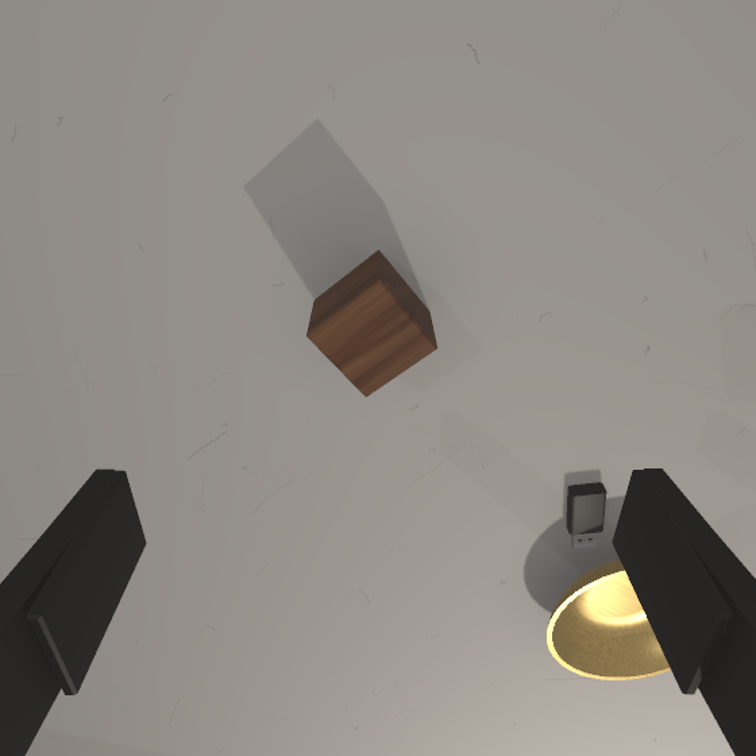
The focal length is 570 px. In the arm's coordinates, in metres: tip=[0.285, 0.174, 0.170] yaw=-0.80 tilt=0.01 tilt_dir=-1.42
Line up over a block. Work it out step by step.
Block: pixel (371, 324)
Where the gripper would land: (376, 323)
Gap right in the picture ≈ -0.001 m
Gap up in the picture ≈ -0.001 m
Picture right, in the arm's axes = (cos(yaw), sin(yaw)) = (cos(-0.80), sin(-0.80)) = (0.697, -0.717)
Picture up, in the arm's axes = (-sin(yaw), cos(yaw)) = (0.717, 0.697)
Move = gap right · picture right + gap up · picture up = -0.001 · (0.697, -0.717) + (-0.001) · (0.717, 0.697) = (-0.001, 0.000) m
Goal = tip + move = (0.285, 0.174) + (-0.001, 0.000) = (0.284, 0.174) m
Distance to move = √((-0.001)² + 0.000²) = 0.001 m
Lined up already (within 0.02 m)? 0.001 < 0.02, so yes
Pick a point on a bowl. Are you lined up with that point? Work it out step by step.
Bowl: pixel (604, 628)
Where the gripper would land: (376, 323)
Gap right in the picture ≈ 0.136 m
Gap up in the picture ≈ -0.216 m
Picture right, in the arm's axes = (cos(yaw), sin(yaw)) = (cos(-0.80), sin(-0.80)) = (0.697, -0.717)
Picture up, in the arm's axes = (-sin(yaw), cos(yaw)) = (0.717, 0.697)
Move = gap right · picture right + gap up · picture up = 0.136 · (0.697, -0.717) + (-0.216) · (0.717, 0.697) = (-0.060, -0.248) m
Goal = tip + move = (0.285, 0.174) + (-0.060, -0.248) = (0.225, -0.074) m
Distance to move = √((-0.060)² + (-0.248)²) = 0.255 m
Lined up (within 0.02 m)? 0.255 ≥ 0.02, so no
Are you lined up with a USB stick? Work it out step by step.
USB stick: pixel (585, 513)
Where the gripper would land: (376, 323)
Gap right in the picture ≈ 0.106 m
Gap up in the picture ≈ -0.119 m
Picture right, in the arm's axes = (cos(yaw), sin(yaw)) = (cos(-0.80), sin(-0.80)) = (0.697, -0.717)
Picture up, in the arm's axes = (-sin(yaw), cos(yaw)) = (0.717, 0.697)
Move = gap right · picture right + gap up · picture up = 0.106 · (0.697, -0.717) + (-0.119) · (0.717, 0.697) = (-0.011, -0.159) m
Goal = tip + move = (0.285, 0.174) + (-0.011, -0.159) = (0.274, 0.015) m
Distance to move = √((-0.011)² + (-0.159)²) = 0.159 m
Lined up (within 0.02 m)? 0.159 ≥ 0.02, so no
